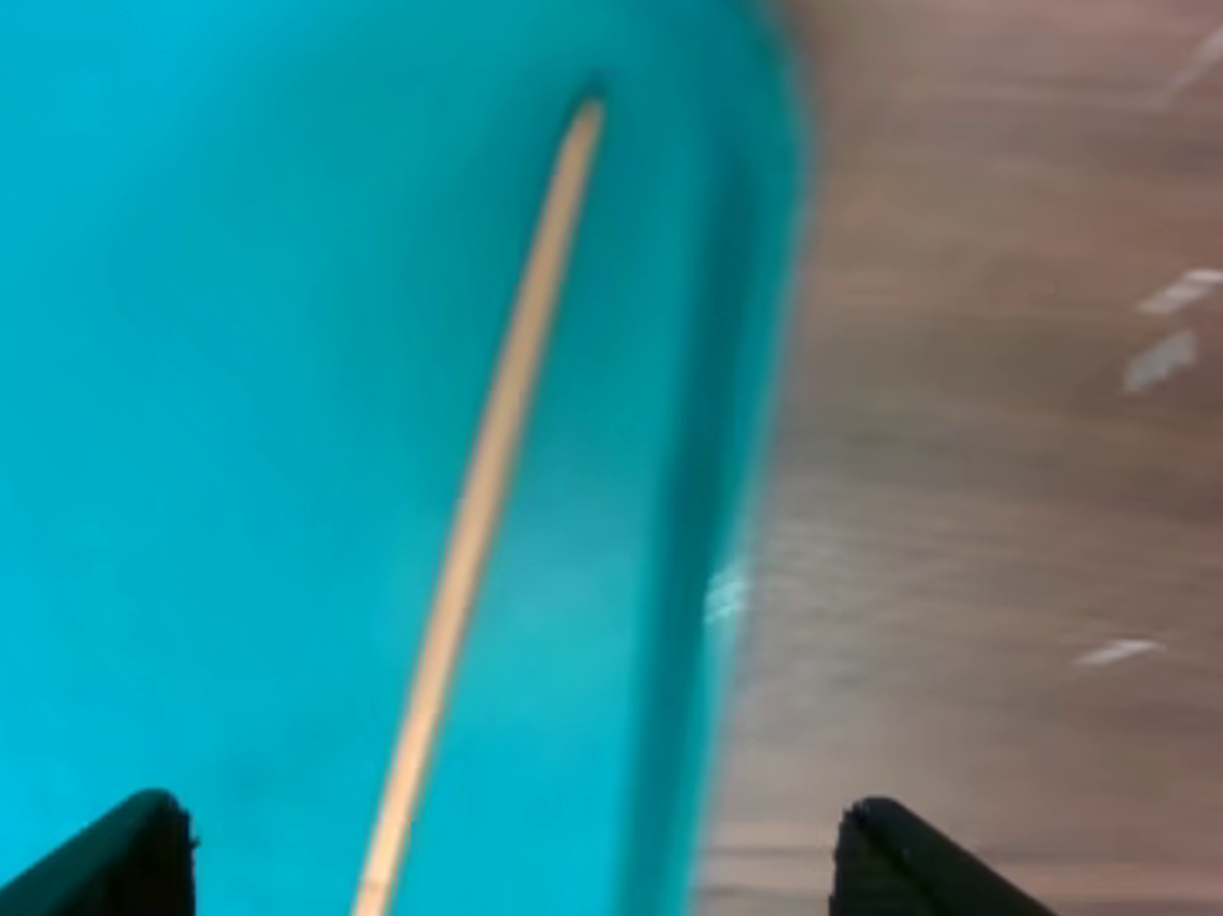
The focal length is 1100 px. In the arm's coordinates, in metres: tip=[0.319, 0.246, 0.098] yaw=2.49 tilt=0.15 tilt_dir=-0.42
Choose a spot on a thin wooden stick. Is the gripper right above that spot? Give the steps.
Thin wooden stick: pixel (513, 375)
Where the gripper would land: (600, 398)
Gap right in the picture ~ -0.015 m
Gap up in the picture ~ 0.003 m
Picture right, in the arm's axes = (cos(yaw), sin(yaw)) = (cos(2.49), sin(2.49)) = (-0.795, 0.606)
Picture up, in the arm's axes = (-sin(yaw), cos(yaw)) = (-0.606, -0.795)
Move = gap right * picture right + gap up * picture up = -0.015 * (-0.795, 0.606) + 0.003 * (-0.606, -0.795) = (0.010, -0.011) m
New position = tip + move = (0.319, 0.246) + (0.010, -0.011) = (0.329, 0.235) m
Distance to move = sqrt(0.010**2 + (-0.011)**2) = 0.015 m
Lined up (within 0.02 m)? 0.015 < 0.02, so yes
